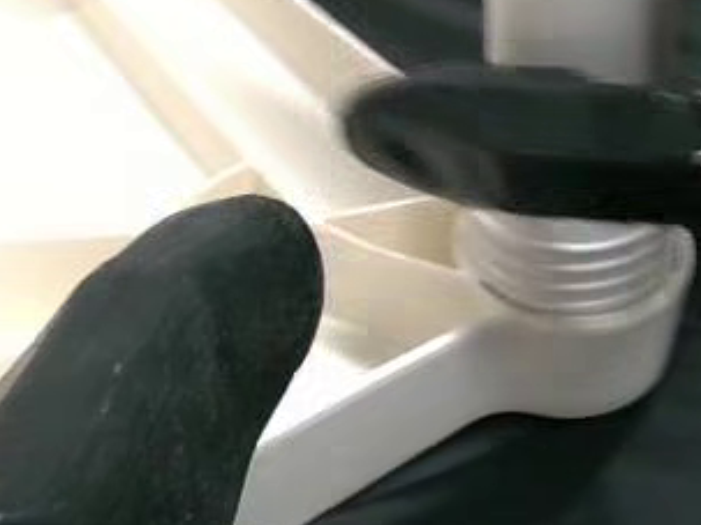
**Camera-to-threaded collar at (x=572, y=262) range? I need it in m. Answer in JSON.**
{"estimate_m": 0.173}

**how far away is the spot at (x=68, y=24) from the camera in this shot
I need it in m. Answer in JSON.**
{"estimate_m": 0.332}

**the spot at (x=637, y=253) or the spot at (x=220, y=35) nearer to camera
Answer in JSON.**
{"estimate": "spot at (x=637, y=253)"}

